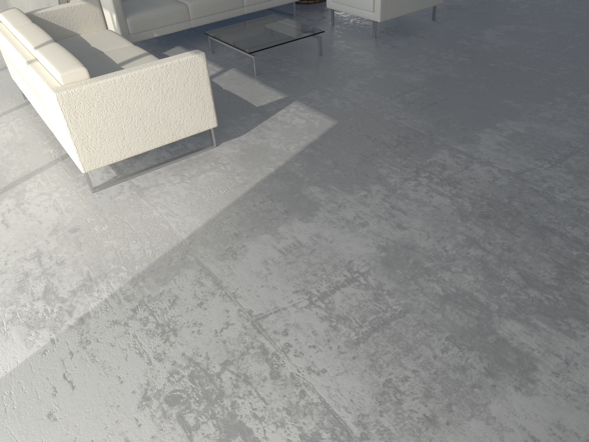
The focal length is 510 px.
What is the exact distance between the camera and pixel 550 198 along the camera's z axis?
2447 millimetres

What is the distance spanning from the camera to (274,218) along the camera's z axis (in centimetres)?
248

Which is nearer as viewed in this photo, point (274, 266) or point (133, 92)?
point (274, 266)

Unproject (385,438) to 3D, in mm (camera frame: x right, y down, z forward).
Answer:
(273, 655, 1538)

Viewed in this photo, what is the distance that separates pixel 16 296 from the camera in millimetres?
2161

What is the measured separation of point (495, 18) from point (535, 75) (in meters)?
1.43

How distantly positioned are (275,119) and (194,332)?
5.98 feet

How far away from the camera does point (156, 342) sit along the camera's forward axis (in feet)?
6.24

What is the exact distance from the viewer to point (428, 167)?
2.76 meters

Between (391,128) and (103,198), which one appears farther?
(391,128)

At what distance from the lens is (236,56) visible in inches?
175

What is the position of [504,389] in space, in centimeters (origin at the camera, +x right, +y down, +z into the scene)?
(68, 54, 164)

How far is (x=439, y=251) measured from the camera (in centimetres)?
220

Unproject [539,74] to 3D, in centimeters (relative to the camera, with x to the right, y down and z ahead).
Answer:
(175, -105, 365)

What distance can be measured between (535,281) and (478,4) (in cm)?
410

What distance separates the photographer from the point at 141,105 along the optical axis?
2663mm

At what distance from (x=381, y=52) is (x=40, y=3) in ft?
10.2

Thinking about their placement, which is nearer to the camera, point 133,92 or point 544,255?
point 544,255

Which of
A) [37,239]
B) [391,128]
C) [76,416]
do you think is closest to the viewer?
[76,416]

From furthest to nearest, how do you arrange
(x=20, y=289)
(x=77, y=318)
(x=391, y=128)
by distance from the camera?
1. (x=391, y=128)
2. (x=20, y=289)
3. (x=77, y=318)

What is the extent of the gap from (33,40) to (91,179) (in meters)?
0.87

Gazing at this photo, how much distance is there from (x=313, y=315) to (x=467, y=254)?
2.41 feet

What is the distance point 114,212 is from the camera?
8.60 ft
